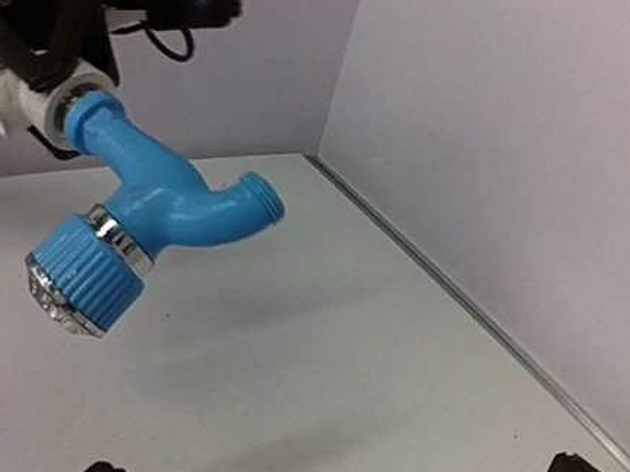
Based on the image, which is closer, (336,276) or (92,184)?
(336,276)

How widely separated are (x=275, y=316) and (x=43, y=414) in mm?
277

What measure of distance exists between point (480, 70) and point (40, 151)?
0.66m

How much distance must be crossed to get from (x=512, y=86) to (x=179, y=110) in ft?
1.67

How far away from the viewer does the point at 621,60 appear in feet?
1.56

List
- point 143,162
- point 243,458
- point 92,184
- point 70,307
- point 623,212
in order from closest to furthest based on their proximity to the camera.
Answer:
point 70,307, point 143,162, point 243,458, point 623,212, point 92,184

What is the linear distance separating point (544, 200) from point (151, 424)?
519 millimetres

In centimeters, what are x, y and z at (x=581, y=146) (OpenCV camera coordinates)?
(31.8, -10.8, 54.1)

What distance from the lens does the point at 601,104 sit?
1.670ft

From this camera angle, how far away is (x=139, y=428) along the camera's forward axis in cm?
40.3

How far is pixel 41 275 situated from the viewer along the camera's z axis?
152 millimetres

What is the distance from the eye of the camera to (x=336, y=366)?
52.4cm

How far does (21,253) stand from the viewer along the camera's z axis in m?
0.54

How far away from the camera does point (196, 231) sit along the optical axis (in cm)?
16.1

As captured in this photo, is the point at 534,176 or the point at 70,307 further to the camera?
the point at 534,176

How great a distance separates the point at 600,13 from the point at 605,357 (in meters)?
0.41

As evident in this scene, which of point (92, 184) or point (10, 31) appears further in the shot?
point (92, 184)

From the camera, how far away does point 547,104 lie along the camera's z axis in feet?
1.87

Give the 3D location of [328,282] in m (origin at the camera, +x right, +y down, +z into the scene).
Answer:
(0.017, 0.060, 0.641)

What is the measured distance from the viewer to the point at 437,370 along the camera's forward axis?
1.809ft

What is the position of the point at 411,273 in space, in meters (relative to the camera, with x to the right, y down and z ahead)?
(0.136, 0.054, 0.701)

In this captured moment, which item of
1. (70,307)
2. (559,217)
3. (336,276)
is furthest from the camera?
(336,276)

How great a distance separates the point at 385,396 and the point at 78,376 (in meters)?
0.31
